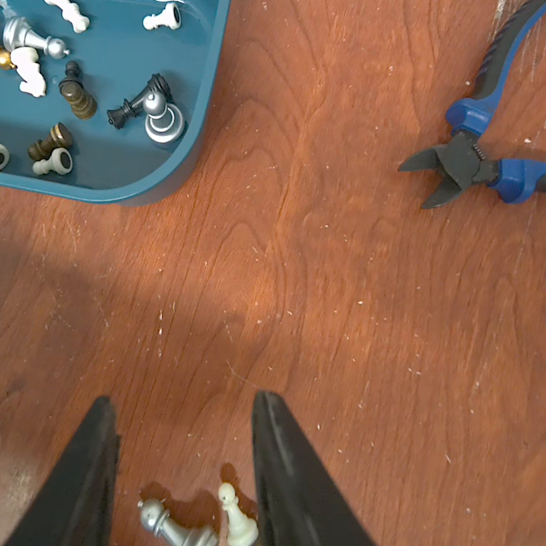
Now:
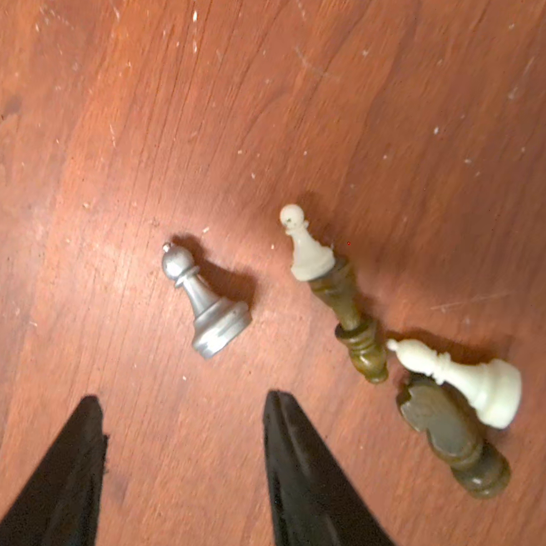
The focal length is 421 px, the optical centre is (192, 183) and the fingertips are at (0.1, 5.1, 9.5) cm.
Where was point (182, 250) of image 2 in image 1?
[153, 501]
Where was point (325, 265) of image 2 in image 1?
[252, 536]
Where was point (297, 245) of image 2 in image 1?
[231, 518]
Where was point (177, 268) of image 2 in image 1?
[153, 519]
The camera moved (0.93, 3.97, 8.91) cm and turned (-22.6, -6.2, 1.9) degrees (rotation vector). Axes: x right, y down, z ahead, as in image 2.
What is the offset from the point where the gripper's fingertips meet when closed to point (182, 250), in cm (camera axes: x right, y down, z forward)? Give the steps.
Match in image 1: (153, 501)
Lens distortion: small, but non-square pixels can throw off triangulation
Estimated depth ≈ 16.8 cm
Right of the camera ≈ -0.4 cm
Down from the camera ≈ 2.5 cm
From the fingertips = (right, down, depth) - fingertips = (-0.4, 2.5, 16.8) - (0.1, 5.1, 9.5) = (-0.5, -2.6, 7.3) cm
Between the fingers? no
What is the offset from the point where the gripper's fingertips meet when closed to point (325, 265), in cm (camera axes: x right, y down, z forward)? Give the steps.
Match in image 1: (252, 536)
Lens distortion: small, but non-square pixels can throw off triangulation
Estimated depth ≈ 14.3 cm
Right of the camera ≈ 4.5 cm
Down from the camera ≈ 2.6 cm
From the fingertips = (right, down, depth) - fingertips = (4.5, 2.6, 14.3) - (0.1, 5.1, 9.5) = (4.4, -2.5, 4.8) cm
Between the fingers? no
